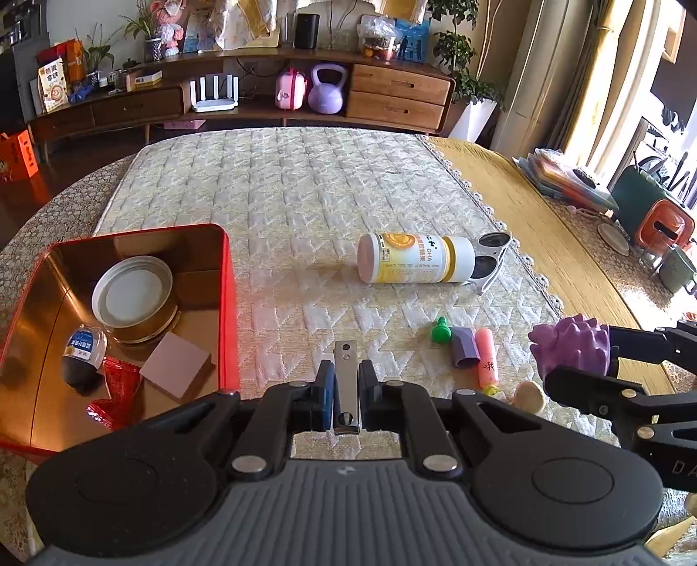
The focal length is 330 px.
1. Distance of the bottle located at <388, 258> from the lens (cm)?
27.2
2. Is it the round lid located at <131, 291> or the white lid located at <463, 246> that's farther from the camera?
white lid
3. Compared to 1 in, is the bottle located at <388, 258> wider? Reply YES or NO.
YES
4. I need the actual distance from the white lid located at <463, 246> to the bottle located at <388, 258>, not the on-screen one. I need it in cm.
7.7
